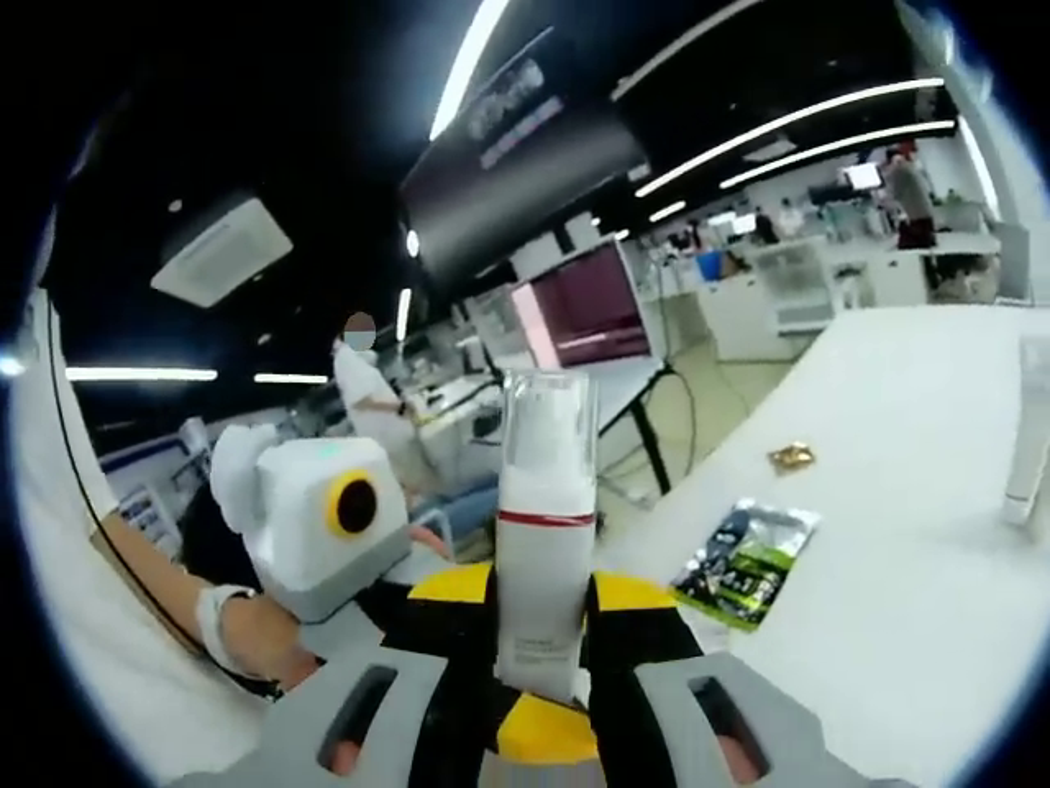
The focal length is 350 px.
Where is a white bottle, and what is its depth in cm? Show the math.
Location: (548, 491)
Edges: (497, 534), (594, 538)
Size in the image = √((594 − 497)² + (538 − 534)²) = 97 px
True size ≈ 3.0 cm
Depth = focal length × true size / size in the image = 350 × 3.0 / 97 = 10.8 cm
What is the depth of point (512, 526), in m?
0.100
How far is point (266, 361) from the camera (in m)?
3.408
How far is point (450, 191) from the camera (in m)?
0.628
